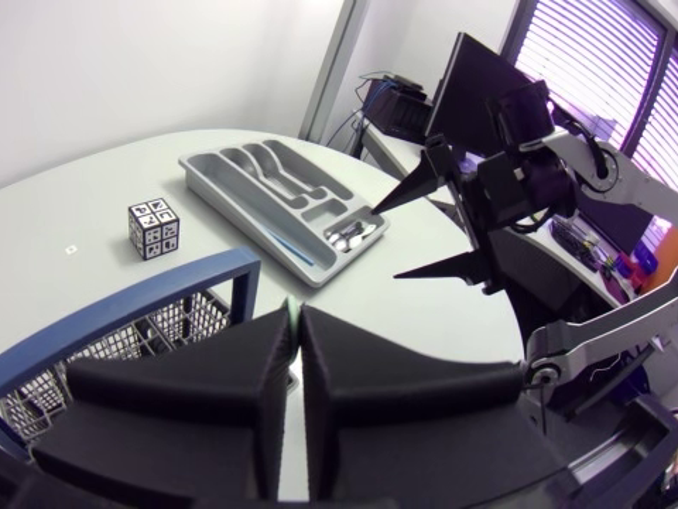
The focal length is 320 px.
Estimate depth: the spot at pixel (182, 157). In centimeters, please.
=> 53.2
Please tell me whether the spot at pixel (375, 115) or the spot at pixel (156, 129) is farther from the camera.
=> spot at pixel (375, 115)
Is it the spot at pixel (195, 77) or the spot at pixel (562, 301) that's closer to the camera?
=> spot at pixel (195, 77)
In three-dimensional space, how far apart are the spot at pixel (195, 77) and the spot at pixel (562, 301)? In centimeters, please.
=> 244.0
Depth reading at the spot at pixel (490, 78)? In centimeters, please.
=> 103.5
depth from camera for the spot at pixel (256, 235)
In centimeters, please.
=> 50.3
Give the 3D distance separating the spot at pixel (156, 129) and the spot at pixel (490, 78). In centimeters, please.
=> 120.6
